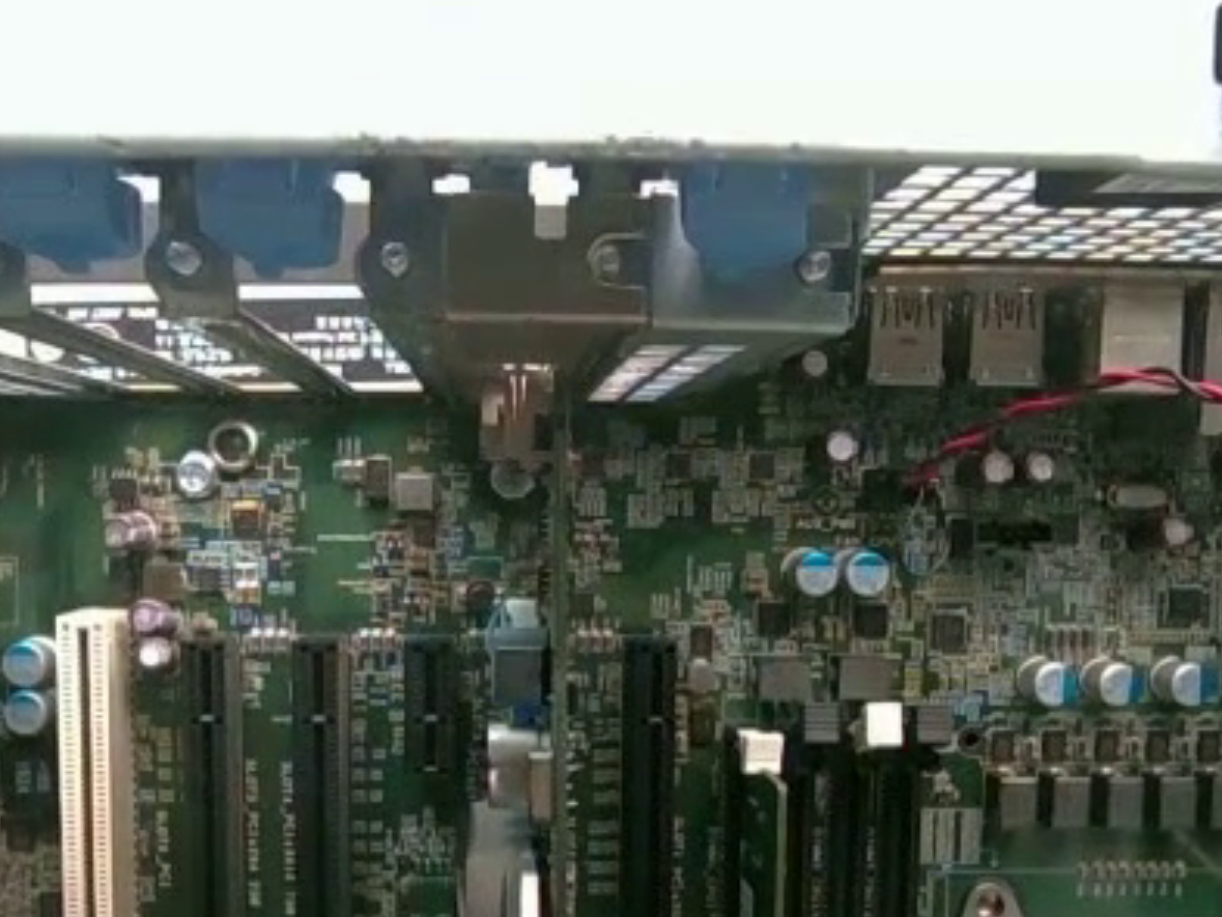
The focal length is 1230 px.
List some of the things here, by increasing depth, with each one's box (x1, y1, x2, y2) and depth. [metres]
- blue plastic clip: [193, 159, 342, 277], 0.107 m
- blue plastic clip: [678, 165, 808, 280], 0.108 m
- blue capacitor: [843, 547, 892, 600], 0.225 m

